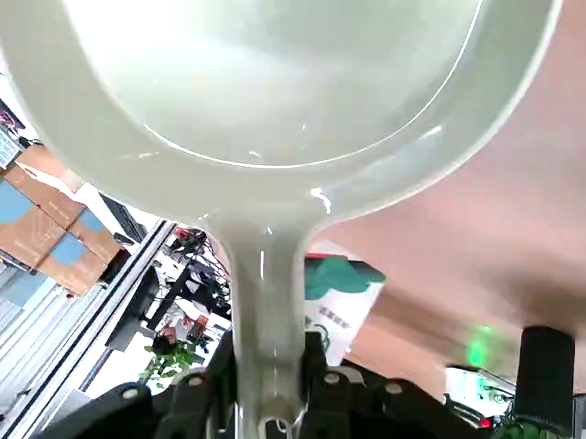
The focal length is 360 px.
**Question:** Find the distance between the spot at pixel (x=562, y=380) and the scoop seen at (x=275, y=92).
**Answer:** ~85.1cm

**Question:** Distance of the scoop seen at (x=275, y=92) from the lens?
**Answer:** ~17.7cm

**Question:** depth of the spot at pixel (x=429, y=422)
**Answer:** ~8.6cm

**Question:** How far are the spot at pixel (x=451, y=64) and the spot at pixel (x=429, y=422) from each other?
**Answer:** ~14.8cm

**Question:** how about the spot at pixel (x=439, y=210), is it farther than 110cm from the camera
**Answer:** nope

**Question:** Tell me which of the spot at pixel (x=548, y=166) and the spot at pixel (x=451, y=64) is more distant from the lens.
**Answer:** the spot at pixel (x=548, y=166)

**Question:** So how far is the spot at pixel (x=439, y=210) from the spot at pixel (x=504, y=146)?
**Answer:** ~17.1cm

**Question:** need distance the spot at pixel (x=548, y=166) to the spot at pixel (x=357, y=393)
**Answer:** ~47.1cm

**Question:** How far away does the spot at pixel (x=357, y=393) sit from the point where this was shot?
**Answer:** ~10.5cm

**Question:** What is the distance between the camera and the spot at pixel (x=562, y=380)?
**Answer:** ~70.4cm

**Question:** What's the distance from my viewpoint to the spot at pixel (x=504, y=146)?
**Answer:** ~44.9cm

